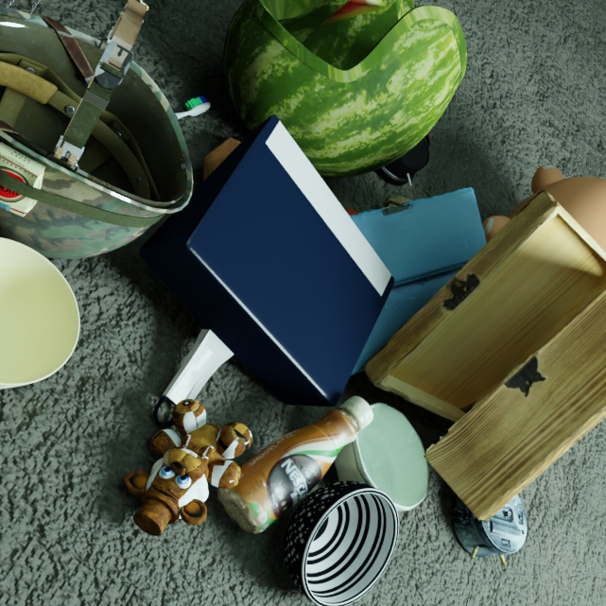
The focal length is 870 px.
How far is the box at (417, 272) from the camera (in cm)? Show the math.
Endpoints: (362, 211), (362, 371)
Actual size ≈ 18.1 cm
Size in the image = 371 - 211 = 160 px
Distance from the camera = focal length · actual size / size in the image = 870 · 18.1 / 160 = 98.4 cm
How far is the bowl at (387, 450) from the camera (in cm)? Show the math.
Endpoints: (338, 454), (424, 499)
Actual size ≈ 10.3 cm
Size in the image = √((424 - 338)² + (499 - 454)²) = 97 px
Distance from the camera = focal length · actual size / size in the image = 870 · 10.3 / 97 = 92.4 cm
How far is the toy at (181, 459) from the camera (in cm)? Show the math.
Endpoints: (232, 422), (156, 535)
Actual size ≈ 11.9 cm
Size in the image = √((232 - 156)² + (535 - 422)²) = 136 px
Distance from the camera = focal length · actual size / size in the image = 870 · 11.9 / 136 = 76.1 cm
